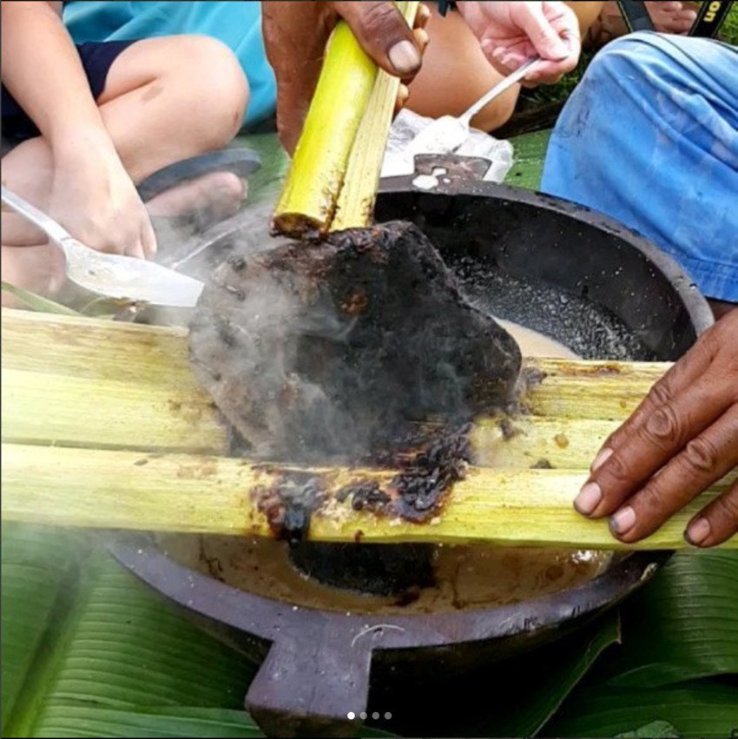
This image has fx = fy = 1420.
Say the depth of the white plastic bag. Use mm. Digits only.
1027
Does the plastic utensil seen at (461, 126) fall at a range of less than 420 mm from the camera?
No
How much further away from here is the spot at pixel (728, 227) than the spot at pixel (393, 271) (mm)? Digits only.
374
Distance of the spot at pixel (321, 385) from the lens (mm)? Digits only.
719
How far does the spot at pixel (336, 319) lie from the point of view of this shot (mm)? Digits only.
697
